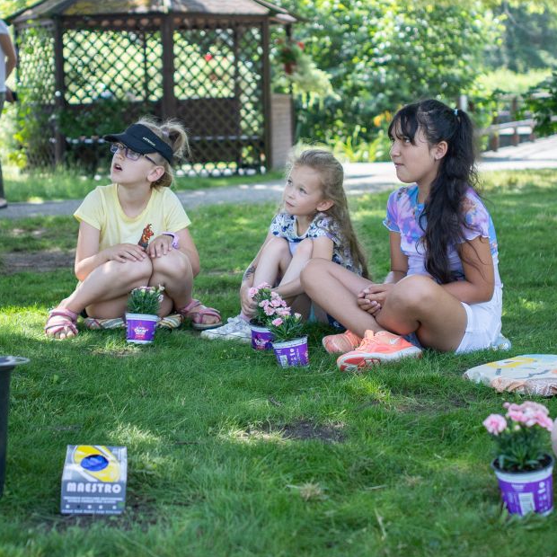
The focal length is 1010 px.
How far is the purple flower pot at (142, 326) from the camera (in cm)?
447.5
